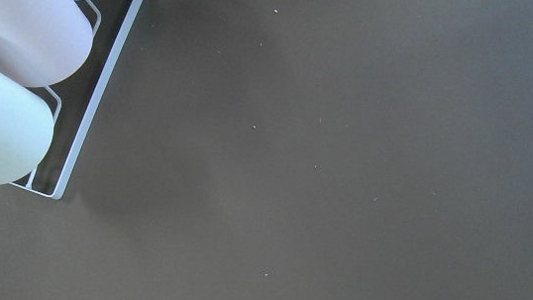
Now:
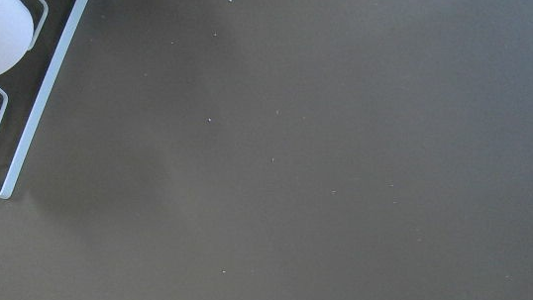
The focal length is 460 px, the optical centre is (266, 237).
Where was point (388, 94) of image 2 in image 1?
[431, 103]
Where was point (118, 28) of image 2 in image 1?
[167, 36]
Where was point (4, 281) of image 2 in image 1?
[53, 279]
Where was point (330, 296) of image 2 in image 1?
out of view
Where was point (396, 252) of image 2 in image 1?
[437, 260]
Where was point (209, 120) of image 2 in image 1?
[254, 126]
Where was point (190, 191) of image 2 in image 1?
[234, 195]
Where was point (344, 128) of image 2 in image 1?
[386, 136]
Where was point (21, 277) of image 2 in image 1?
[70, 275]
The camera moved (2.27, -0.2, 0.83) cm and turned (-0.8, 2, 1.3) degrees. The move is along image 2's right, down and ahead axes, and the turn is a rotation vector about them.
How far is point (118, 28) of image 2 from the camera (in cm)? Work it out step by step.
Match in image 1: (167, 36)
Lens distortion: small
With the camera's turn undone = (167, 36) rotated by (0.8, -2, -1.3) degrees = (145, 29)
Disparity in x = 145 - 118 = 27 px
Pixels from centre = 145 - 266 = -121 px
Depth = (focal length * move right - pixels from centre * move ahead) / disparity = (460 * 2.27 - (-121) * 0.83) / 27 = (1044.2 - (-100.43)) / 27 = 1144.63 / 27 = 42.4 cm
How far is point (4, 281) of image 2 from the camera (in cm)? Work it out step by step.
Match in image 1: (53, 279)
Lens distortion: small
With the camera's turn undone = (53, 279) rotated by (0.8, -2, -1.3) degrees = (34, 278)
Disparity in x = 34 - 4 = 30 px
Pixels from centre = 34 - 266 = -232 px
Depth = (focal length * move right - pixels from centre * move ahead) / disparity = (460 * 2.27 - (-232) * 0.83) / 30 = (1044.2 - (-192.56)) / 30 = 1236.76 / 30 = 41.2 cm
